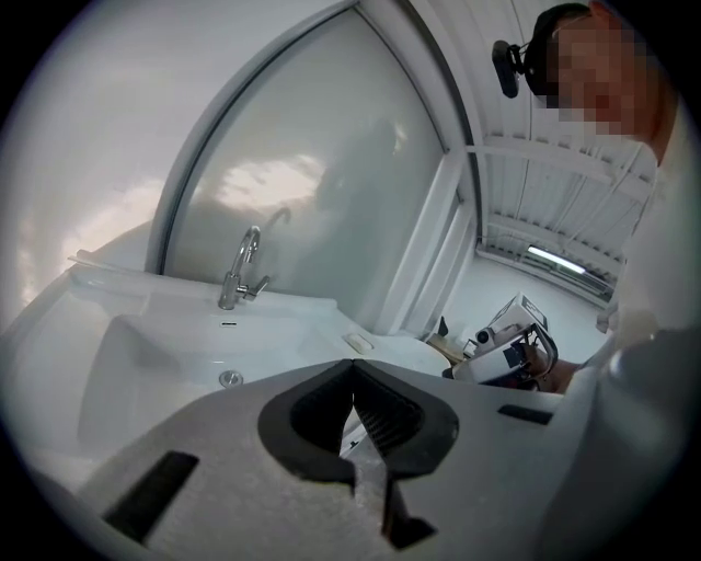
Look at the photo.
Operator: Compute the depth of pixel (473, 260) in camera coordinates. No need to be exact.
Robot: approximately 3.6 metres
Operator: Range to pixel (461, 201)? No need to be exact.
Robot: approximately 2.1 metres
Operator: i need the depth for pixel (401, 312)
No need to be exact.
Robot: approximately 1.5 metres
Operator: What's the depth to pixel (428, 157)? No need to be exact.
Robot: approximately 1.2 metres
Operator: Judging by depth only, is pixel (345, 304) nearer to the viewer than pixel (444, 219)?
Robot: yes
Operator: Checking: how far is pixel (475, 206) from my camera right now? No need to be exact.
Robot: approximately 2.2 metres
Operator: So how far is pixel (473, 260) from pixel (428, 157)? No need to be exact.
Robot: approximately 3.5 metres
